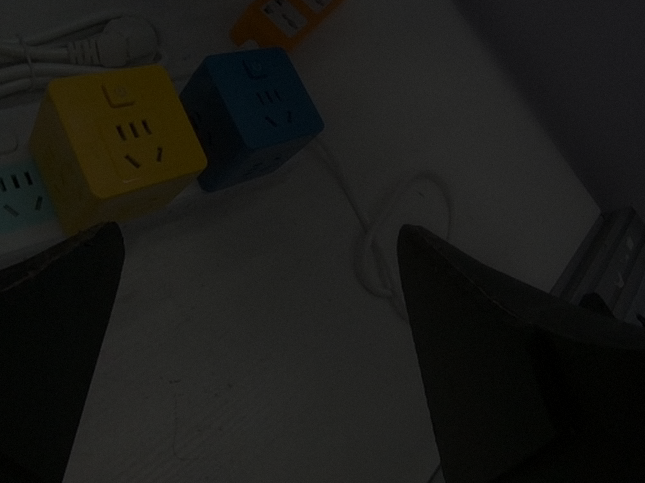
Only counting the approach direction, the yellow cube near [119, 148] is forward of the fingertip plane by 6.9 cm.
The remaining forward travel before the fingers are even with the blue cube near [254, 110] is 11.9 cm.
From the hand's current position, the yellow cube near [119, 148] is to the left.
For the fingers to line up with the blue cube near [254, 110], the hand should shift 0.7 cm left.
